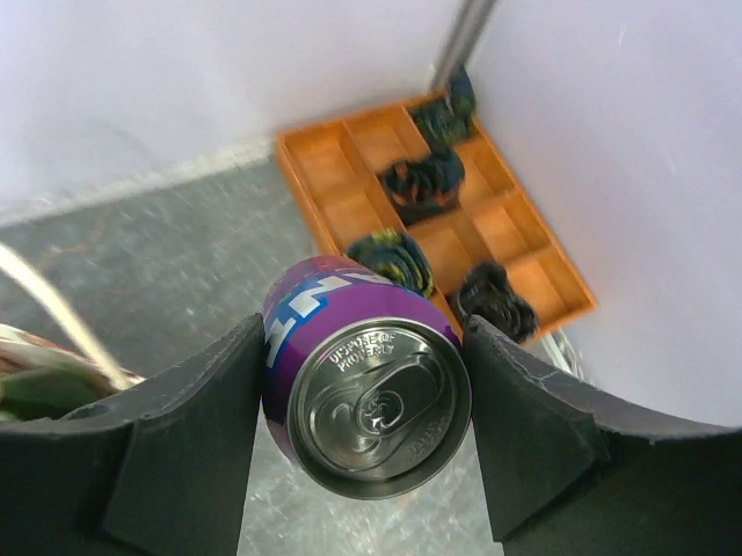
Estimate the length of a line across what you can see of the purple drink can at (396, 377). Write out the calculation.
Actual size ≈ 5.7 cm
Edges: (267, 377), (467, 377)
Apparent size = 467 − 267 = 200 px
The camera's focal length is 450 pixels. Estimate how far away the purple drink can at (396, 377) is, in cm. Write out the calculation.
Depth = focal length × actual size / apparent size = 450 × 5.7 / 200 = 12.8 cm
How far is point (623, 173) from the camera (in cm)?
44.3
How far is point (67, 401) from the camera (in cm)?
34.6
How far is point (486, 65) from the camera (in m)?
0.561
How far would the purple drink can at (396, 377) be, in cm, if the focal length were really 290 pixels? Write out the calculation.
Depth = focal length × actual size / apparent size = 290 × 5.7 / 200 = 8.3 cm
